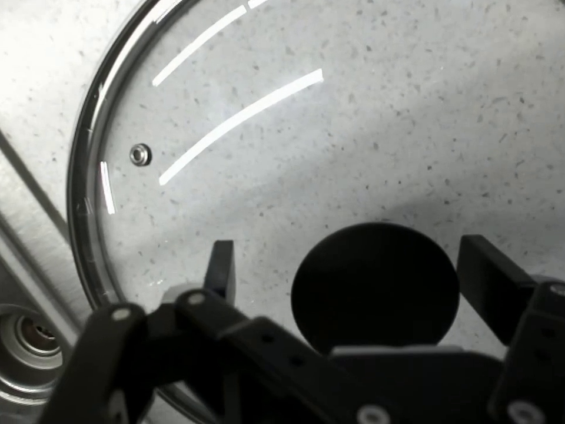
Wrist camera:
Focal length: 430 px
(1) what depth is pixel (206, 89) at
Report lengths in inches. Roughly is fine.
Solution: 8 inches
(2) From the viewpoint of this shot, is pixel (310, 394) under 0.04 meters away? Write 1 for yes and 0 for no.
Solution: 0
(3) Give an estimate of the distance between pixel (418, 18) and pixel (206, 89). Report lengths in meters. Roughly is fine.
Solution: 0.10 meters
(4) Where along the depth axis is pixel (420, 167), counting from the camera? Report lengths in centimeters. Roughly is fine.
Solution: 20 centimeters
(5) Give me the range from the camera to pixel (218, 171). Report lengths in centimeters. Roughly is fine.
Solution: 21 centimeters
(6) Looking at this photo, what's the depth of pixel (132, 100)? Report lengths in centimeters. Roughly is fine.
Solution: 20 centimeters
